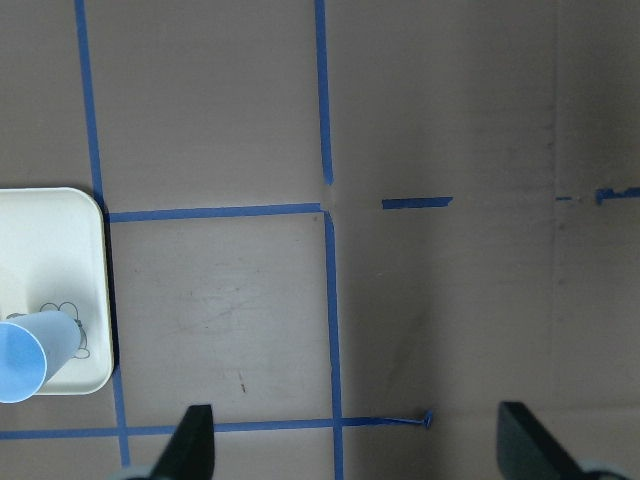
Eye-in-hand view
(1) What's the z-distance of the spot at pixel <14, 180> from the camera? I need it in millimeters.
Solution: 483
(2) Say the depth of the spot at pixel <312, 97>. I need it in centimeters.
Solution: 47.4
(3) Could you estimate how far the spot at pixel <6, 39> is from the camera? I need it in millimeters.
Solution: 466
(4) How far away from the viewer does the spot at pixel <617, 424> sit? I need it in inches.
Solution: 20.3
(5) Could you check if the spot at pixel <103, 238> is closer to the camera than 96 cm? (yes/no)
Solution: yes
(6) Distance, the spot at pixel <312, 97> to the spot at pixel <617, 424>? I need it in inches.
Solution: 19.4
